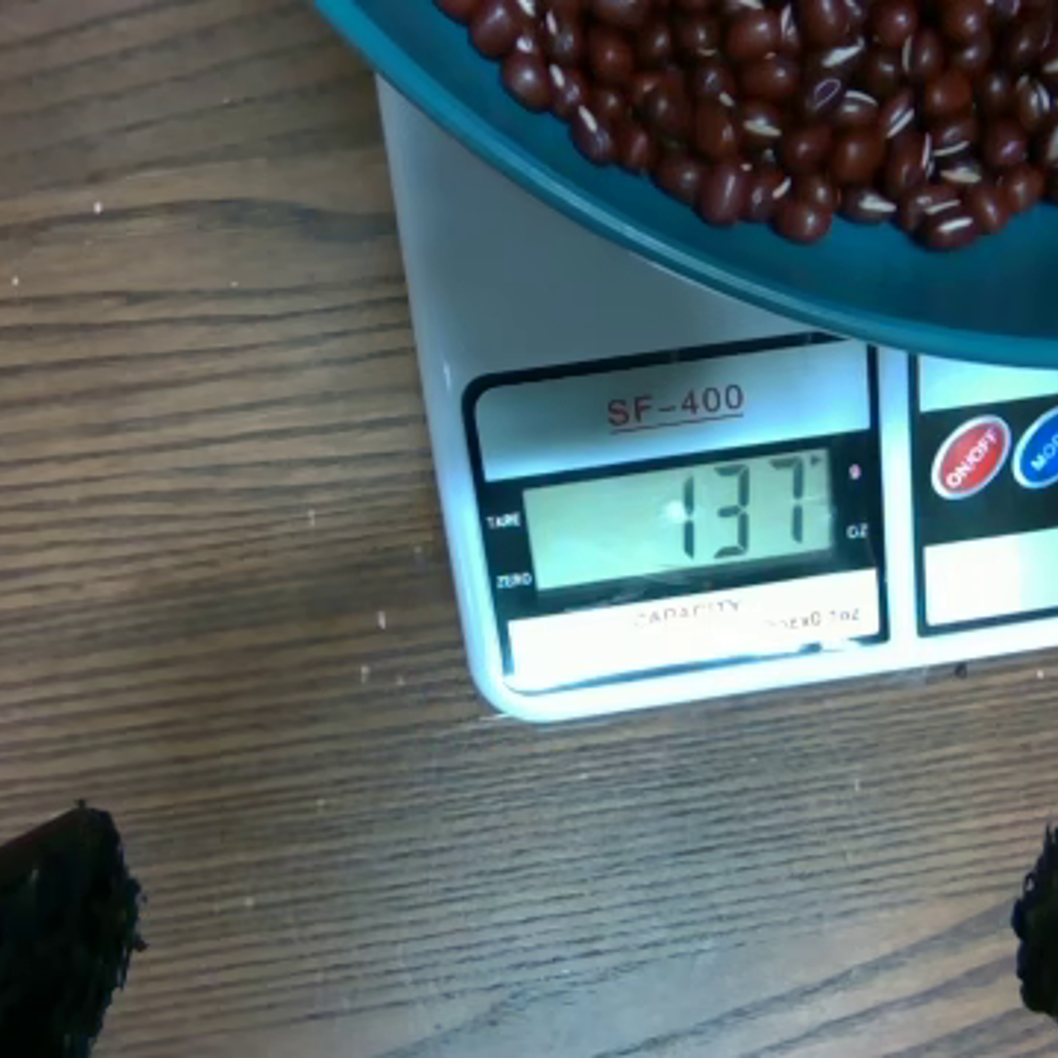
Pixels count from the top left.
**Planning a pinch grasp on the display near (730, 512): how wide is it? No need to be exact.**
Around 2 centimetres

